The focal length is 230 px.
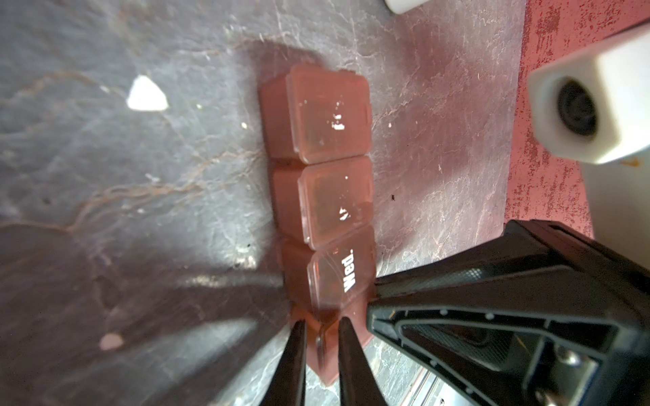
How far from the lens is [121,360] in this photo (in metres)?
0.07

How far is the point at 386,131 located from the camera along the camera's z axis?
0.477ft

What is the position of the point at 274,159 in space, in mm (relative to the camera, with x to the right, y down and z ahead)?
(-18, -15, 87)

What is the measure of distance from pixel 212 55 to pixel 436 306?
0.384 feet

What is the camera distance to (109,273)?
2.39 inches

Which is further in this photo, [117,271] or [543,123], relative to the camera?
[543,123]

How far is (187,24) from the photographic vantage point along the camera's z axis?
6.7 centimetres

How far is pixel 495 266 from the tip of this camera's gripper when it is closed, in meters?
0.08

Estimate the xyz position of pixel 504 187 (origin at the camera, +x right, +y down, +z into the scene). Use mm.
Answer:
(371, -26, 464)

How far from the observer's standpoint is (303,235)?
8.0cm

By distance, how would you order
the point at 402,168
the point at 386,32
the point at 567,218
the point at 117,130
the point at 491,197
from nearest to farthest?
the point at 117,130 < the point at 386,32 < the point at 402,168 < the point at 491,197 < the point at 567,218

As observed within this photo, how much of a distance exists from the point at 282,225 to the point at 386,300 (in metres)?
0.06

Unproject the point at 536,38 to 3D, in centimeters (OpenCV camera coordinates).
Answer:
(42.8, -30.5, 45.6)

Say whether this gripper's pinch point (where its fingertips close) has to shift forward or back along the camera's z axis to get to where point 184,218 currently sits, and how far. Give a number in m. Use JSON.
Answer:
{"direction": "back", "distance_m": 0.022}

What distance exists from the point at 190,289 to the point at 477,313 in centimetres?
10.6

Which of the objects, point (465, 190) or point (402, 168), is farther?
point (465, 190)

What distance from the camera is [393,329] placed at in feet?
0.34

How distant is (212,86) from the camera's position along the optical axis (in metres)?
0.07

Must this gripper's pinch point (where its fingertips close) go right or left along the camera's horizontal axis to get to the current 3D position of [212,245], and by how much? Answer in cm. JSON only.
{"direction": "left", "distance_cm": 3.7}

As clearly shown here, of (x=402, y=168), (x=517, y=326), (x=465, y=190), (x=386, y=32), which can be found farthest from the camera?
(x=465, y=190)

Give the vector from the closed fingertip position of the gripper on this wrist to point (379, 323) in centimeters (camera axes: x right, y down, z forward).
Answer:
(2.7, 0.2, 1.2)

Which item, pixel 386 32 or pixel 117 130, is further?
pixel 386 32

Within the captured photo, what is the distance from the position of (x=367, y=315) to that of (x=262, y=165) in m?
0.08

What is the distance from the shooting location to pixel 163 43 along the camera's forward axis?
0.06 meters

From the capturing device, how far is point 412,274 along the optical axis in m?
0.11

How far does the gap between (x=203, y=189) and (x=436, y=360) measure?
4.52 inches

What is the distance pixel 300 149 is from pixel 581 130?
0.10m
